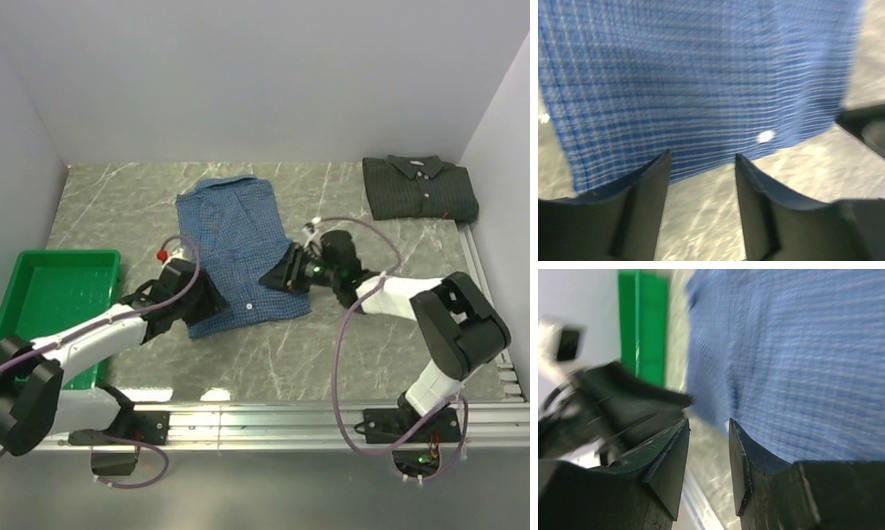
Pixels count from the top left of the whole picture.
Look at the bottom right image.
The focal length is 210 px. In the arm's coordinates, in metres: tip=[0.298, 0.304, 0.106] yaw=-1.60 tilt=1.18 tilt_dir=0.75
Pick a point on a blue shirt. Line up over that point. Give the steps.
Blue shirt: pixel (793, 361)
Going straight down, the gripper lands at: (788, 412)
Gap right in the picture ≈ 0.002 m
Gap up in the picture ≈ 0.044 m
Picture right, in the arm's axes = (cos(yaw), sin(yaw)) = (cos(-1.60), sin(-1.60)) = (-0.029, -1.000)
Picture up, in the arm's axes = (-sin(yaw), cos(yaw)) = (1.000, -0.029)
Move = gap right × picture right + gap up × picture up = 0.002 × (-0.029, -1.000) + 0.044 × (1.000, -0.029) = (0.044, -0.003) m
New position = tip + move = (0.298, 0.304) + (0.044, -0.003) = (0.342, 0.301) m
Distance to move = √(0.044² + (-0.003)²) = 0.044 m
Lined up already (within 0.02 m)? 0.044 ≥ 0.02, so no
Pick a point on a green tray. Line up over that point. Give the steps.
Green tray: pixel (644, 324)
Going straight down, the gripper lands at: (788, 412)
Gap right in the picture ≈ -0.336 m
Gap up in the picture ≈ 0.123 m
Picture right, in the arm's axes = (cos(yaw), sin(yaw)) = (cos(-1.60), sin(-1.60)) = (-0.029, -1.000)
Picture up, in the arm's axes = (-sin(yaw), cos(yaw)) = (1.000, -0.029)
Move = gap right × picture right + gap up × picture up = -0.336 × (-0.029, -1.000) + 0.123 × (1.000, -0.029) = (0.133, 0.332) m
New position = tip + move = (0.298, 0.304) + (0.133, 0.332) = (0.431, 0.636) m
Distance to move = √(0.133² + 0.332²) = 0.358 m
Lined up already (within 0.02 m)? 0.358 ≥ 0.02, so no
